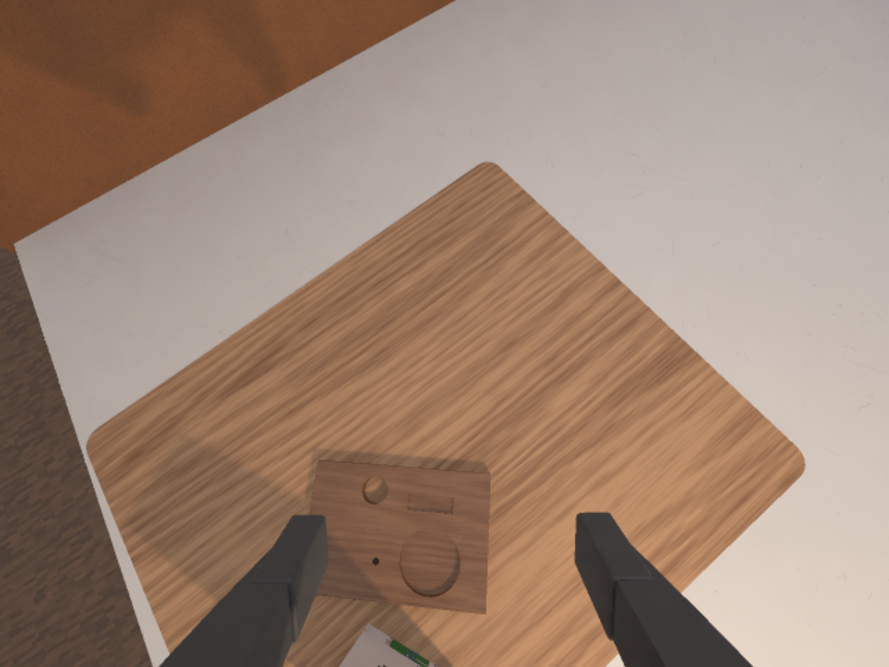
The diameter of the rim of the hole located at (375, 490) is 0.024 meters.
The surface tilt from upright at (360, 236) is 89°.
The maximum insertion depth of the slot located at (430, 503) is 0.003 meters.
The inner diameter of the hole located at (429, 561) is 0.052 meters.
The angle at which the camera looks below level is 71°.
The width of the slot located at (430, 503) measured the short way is 0.013 meters.
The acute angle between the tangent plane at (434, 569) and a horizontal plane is 0°.
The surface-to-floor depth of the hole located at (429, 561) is 0.006 meters.
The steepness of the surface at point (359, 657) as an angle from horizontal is 90°.
